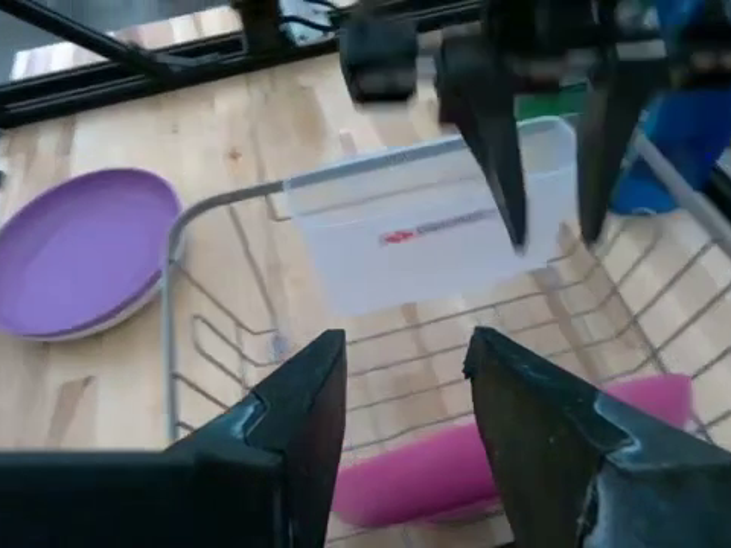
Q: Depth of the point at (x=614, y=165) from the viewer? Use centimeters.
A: 20.5 cm
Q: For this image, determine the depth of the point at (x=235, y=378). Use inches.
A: 15.7 in
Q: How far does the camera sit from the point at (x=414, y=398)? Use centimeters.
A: 38.4 cm
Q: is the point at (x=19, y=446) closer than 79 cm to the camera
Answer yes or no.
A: Yes
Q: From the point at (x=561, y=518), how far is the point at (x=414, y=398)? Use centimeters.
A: 32.0 cm
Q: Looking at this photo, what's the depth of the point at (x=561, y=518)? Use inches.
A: 2.8 in
